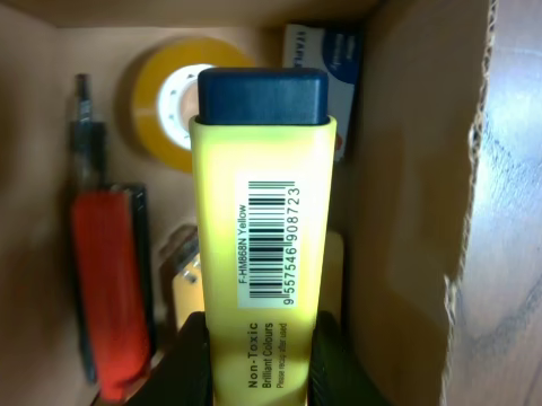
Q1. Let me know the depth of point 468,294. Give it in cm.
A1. 19.5 cm

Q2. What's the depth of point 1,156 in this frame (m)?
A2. 0.122 m

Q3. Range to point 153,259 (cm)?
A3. 18.0 cm

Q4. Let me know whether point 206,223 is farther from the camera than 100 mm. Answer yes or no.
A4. No

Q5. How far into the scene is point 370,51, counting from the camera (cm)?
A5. 14.1 cm

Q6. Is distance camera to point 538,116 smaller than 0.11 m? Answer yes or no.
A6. No

